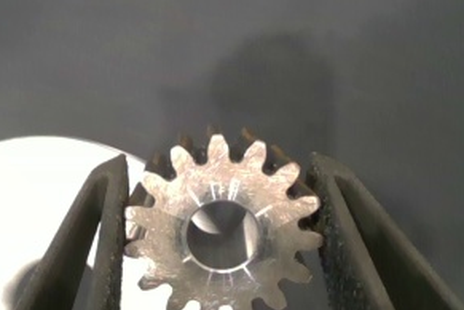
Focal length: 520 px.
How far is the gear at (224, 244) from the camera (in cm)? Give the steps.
Actual span ≈ 3.6 cm
Opposite edges: (224, 138), (224, 304)
Span in pixels = 304 - 138 = 166 px
Distance = focal length × actual span / span in pixels = 520 × 3.6 / 166 = 11.3 cm
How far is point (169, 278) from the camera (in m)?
0.112
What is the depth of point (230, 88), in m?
0.186
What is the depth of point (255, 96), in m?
0.185
